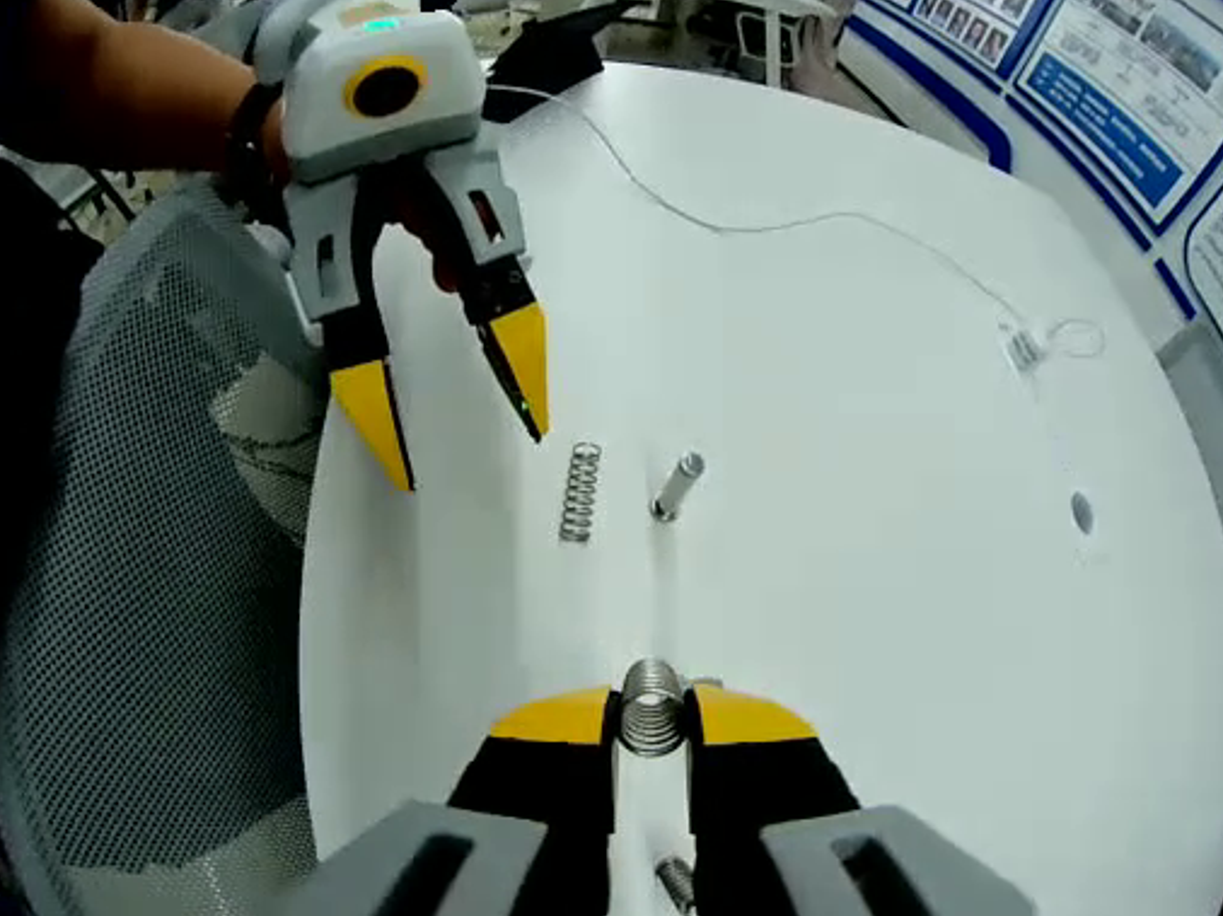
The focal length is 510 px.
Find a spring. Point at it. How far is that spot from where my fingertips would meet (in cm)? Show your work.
Where the fingertips would meet: at (669, 681), depth ≈ 12.5 cm
Spring: at (578, 511), depth ≈ 26.3 cm
Ahead = object depth - fingertip depth = 26.3 - 12.5 = 13.8 cm
Right of the fingertips ≈ -4.3 cm
Down from the fingertips ≈ -2.9 cm
Distance = √(ahead² + right² + down²) = √(13.8² + (-4.3)² + (-2.9)²) = 14.7 cm
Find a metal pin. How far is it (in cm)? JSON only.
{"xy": [690, 467], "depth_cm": 22.5}
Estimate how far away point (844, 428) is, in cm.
32.7
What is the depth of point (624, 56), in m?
2.290
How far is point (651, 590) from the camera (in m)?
0.253
